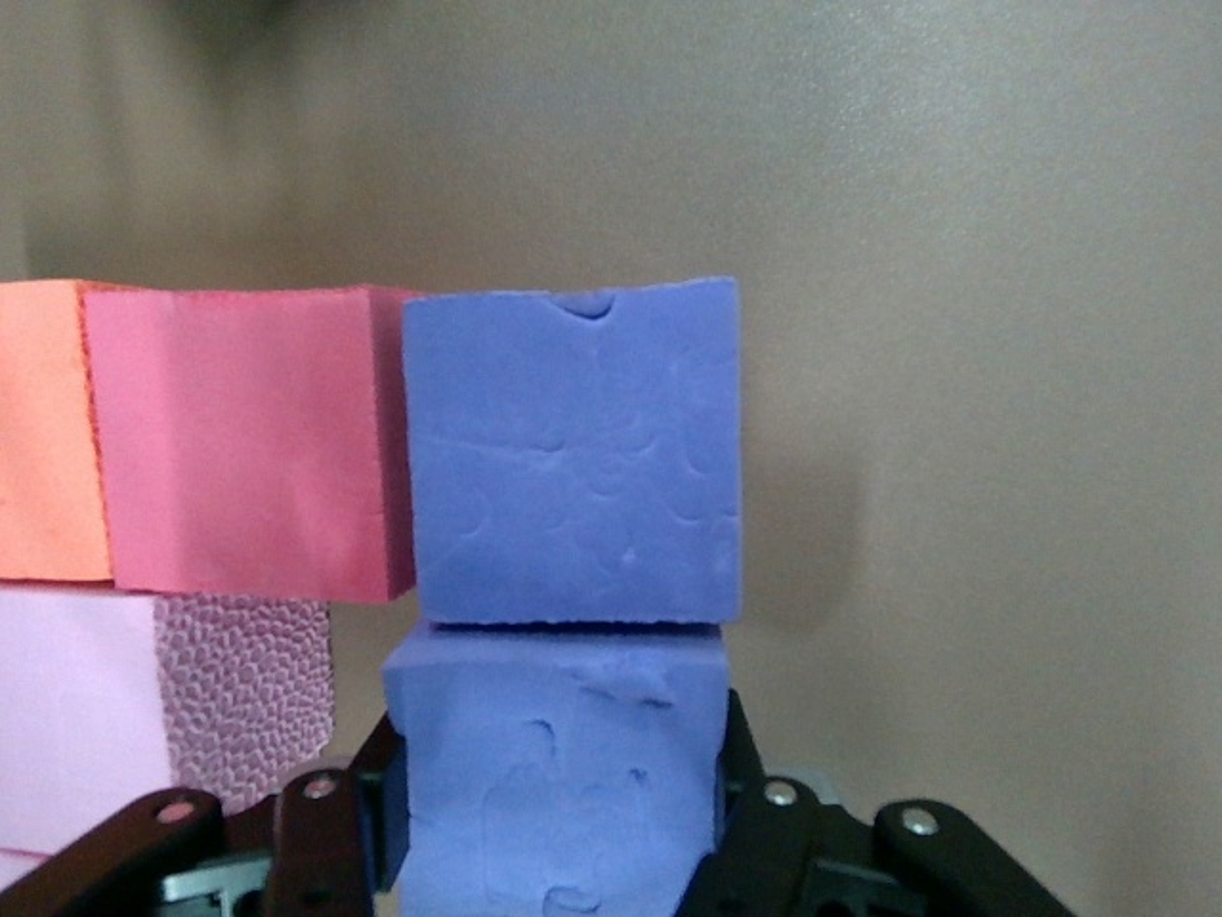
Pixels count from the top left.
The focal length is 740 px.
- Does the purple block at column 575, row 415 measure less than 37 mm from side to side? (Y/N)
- N
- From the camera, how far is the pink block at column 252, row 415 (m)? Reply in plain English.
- The distance from the camera to the pink block at column 252, row 415 is 0.137 m.
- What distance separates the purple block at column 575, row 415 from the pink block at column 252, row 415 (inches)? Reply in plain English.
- The distance from the purple block at column 575, row 415 to the pink block at column 252, row 415 is 2.4 in.
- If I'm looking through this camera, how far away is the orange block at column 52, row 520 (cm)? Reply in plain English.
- The orange block at column 52, row 520 sits 14.7 cm from the camera.
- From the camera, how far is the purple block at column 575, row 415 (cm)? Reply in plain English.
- Seen from the camera, the purple block at column 575, row 415 lies at a depth of 12.6 cm.
